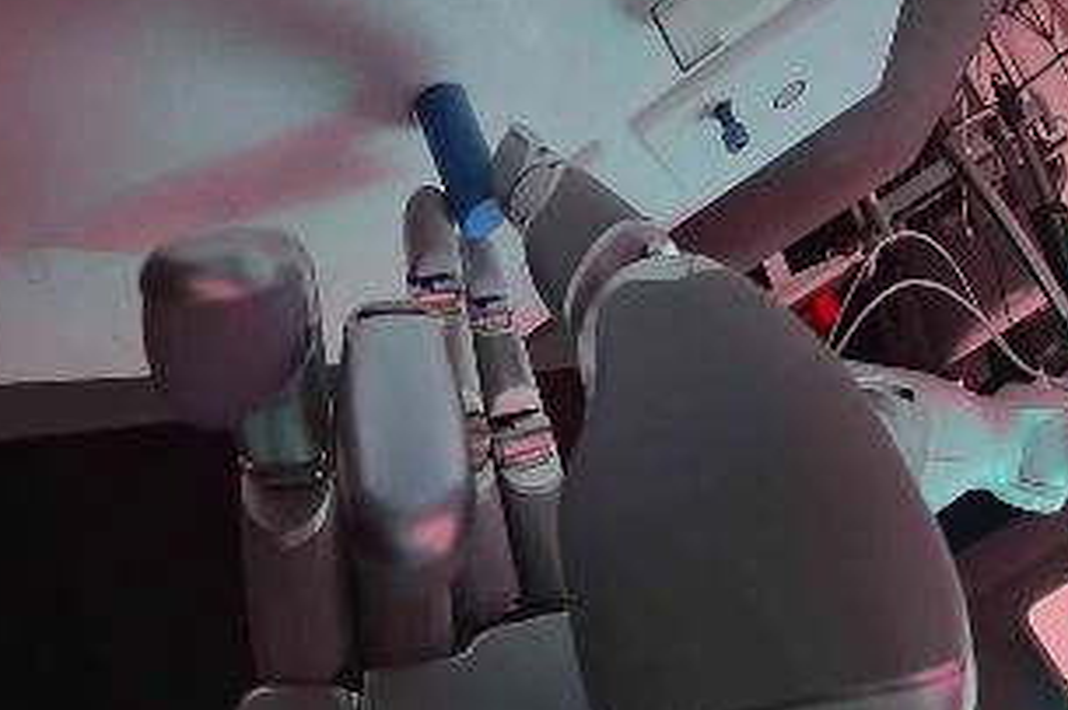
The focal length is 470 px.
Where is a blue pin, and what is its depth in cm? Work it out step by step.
Location: (456, 159)
Opposite edges: (433, 85), (489, 235)
Span in the image = √((489 - 433)² + (235 - 85)²) = 160 px
Physical span ≈ 4.6 cm
Depth = focal length × physical span / span in the image = 470 × 4.6 / 160 = 13.5 cm
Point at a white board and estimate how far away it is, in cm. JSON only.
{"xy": [232, 22], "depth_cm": 8.5}
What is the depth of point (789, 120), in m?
0.292
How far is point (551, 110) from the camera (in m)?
0.183
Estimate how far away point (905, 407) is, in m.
0.330
